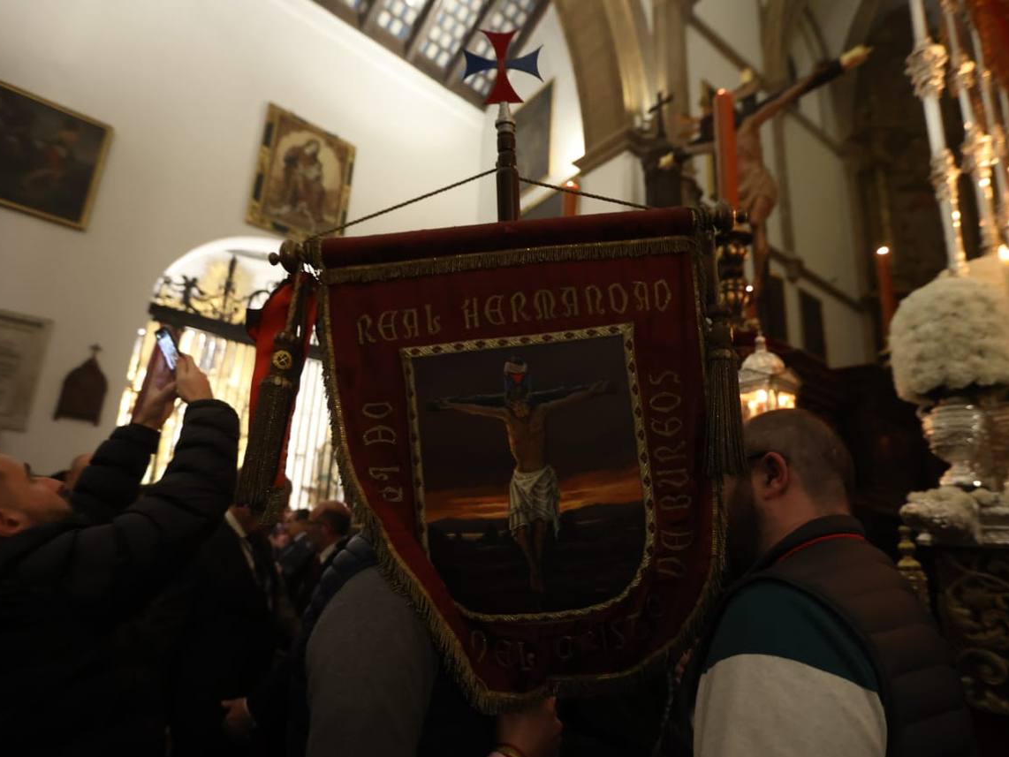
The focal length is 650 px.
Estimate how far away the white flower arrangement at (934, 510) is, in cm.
169.7
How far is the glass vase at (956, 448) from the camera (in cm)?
185.4
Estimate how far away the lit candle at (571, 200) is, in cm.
198.7
